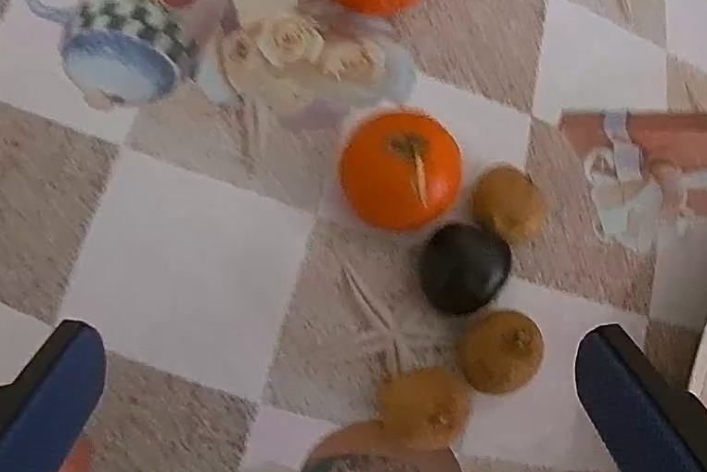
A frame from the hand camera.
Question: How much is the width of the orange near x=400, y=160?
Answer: I'd put it at 0.035 metres.

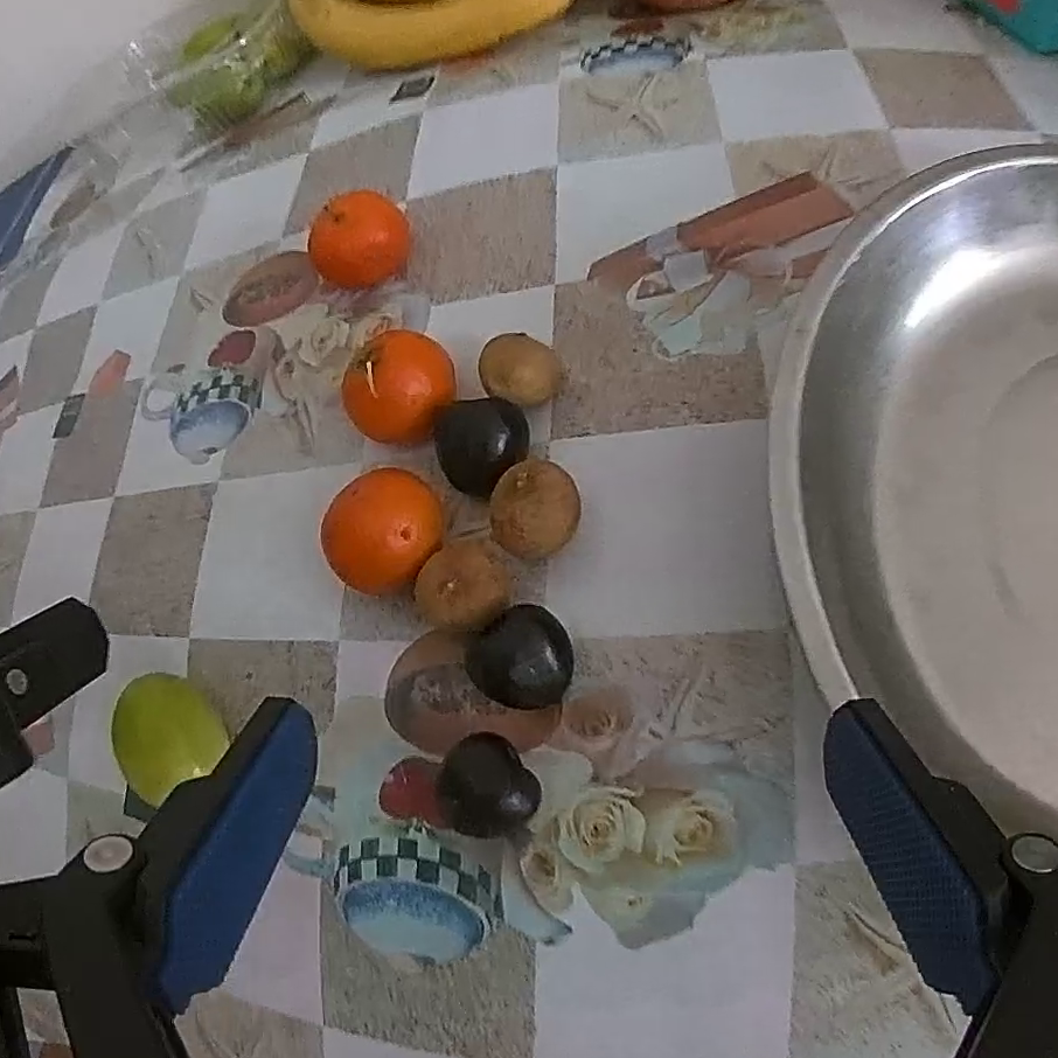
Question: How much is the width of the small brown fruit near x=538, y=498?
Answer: I'd put it at 0.024 metres.

